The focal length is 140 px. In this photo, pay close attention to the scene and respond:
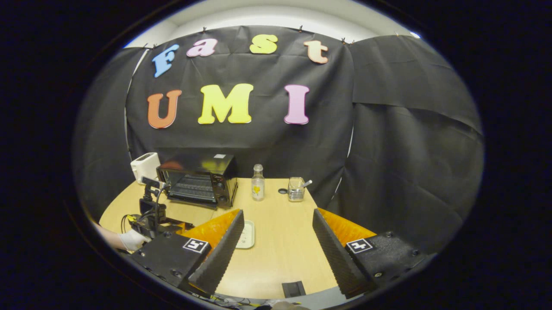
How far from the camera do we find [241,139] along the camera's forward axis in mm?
863

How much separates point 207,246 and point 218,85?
3.148 feet

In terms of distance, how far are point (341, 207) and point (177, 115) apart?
1482 mm

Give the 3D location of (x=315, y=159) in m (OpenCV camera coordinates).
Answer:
(0.285, 0.012, 0.964)

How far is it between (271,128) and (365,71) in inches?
35.12

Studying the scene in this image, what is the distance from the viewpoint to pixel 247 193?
0.69 meters

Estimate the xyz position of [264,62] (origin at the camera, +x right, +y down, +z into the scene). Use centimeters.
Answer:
(-7.9, -74.1, 71.4)

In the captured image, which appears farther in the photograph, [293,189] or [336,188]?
[336,188]

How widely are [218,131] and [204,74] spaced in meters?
0.49

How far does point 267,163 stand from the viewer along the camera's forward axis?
92.8 cm

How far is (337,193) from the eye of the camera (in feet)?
3.54

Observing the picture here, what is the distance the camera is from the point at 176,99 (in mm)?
665

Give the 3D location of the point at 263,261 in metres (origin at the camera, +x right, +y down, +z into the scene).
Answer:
(-0.038, 0.356, 0.305)

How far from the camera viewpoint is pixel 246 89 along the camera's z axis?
771mm

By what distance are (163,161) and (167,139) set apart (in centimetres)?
17.4

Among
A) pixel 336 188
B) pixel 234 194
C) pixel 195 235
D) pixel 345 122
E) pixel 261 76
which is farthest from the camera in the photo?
pixel 336 188

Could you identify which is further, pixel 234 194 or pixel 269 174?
pixel 269 174

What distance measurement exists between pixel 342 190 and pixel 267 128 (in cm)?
81.3

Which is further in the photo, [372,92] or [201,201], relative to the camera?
[372,92]

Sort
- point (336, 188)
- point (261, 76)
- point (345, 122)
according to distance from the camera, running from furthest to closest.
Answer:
1. point (336, 188)
2. point (345, 122)
3. point (261, 76)

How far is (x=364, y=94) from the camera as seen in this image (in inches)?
29.01

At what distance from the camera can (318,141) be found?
92.7 cm

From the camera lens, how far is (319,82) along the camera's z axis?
78.9cm
